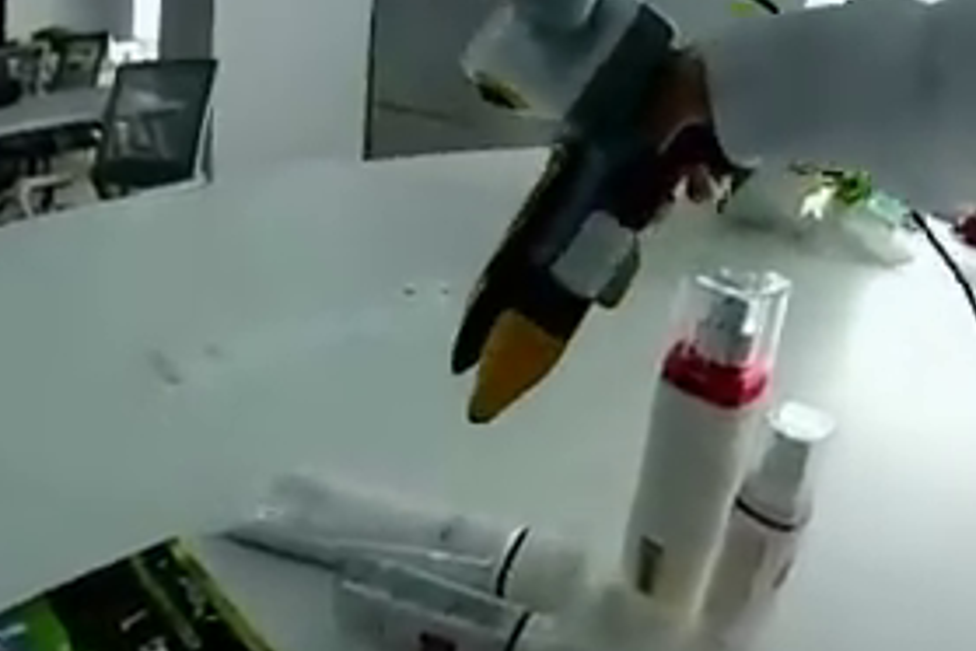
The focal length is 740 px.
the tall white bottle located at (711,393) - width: 1.6 in.
